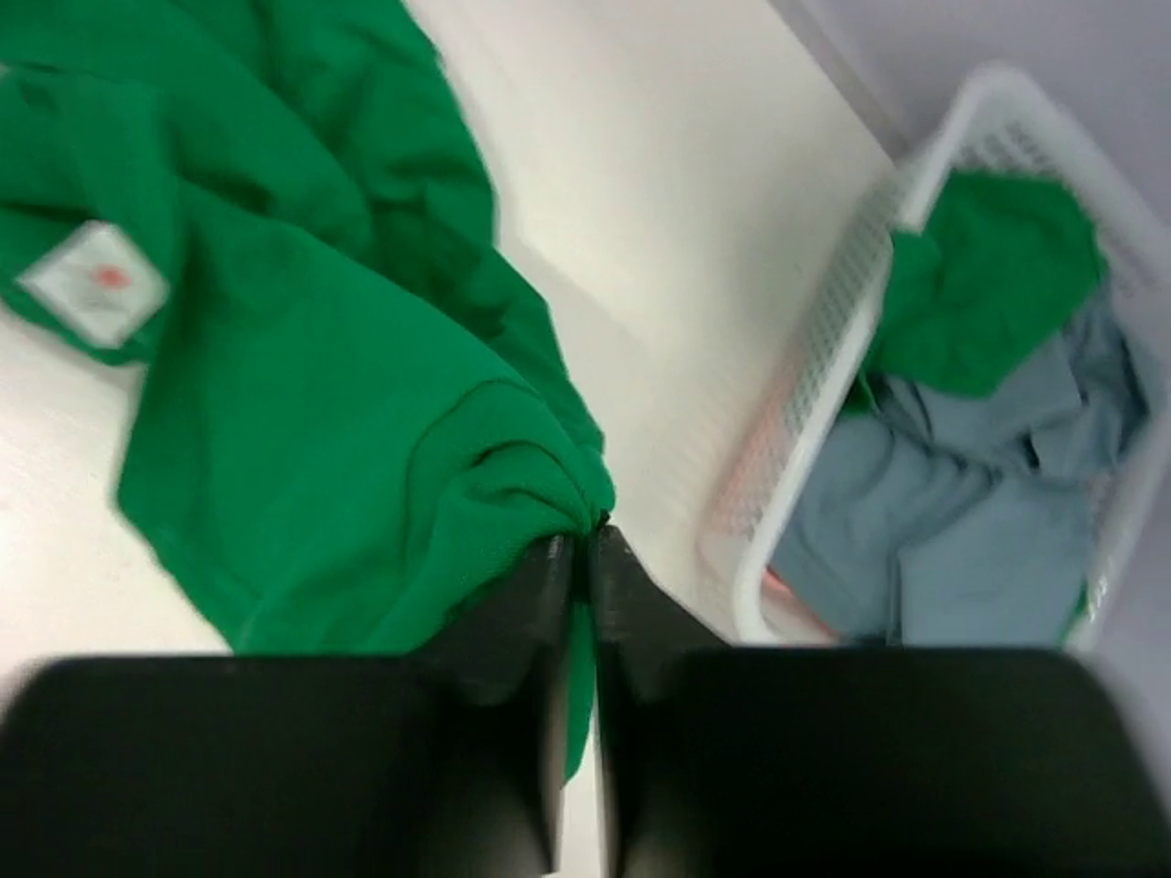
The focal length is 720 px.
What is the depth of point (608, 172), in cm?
40.8
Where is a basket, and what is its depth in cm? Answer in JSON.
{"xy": [1001, 127], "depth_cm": 39.5}
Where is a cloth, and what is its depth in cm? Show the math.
Location: (315, 187)
Edge pixels: (126, 361), (493, 201)
Apparent size = √((493 - 126)² + (361 - 201)²) = 400 px
True size ≈ 17.5 cm
Distance = focal length × true size / apparent size = 720 × 17.5 / 400 = 31.5 cm
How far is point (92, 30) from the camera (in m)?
0.280
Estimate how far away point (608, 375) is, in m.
0.415
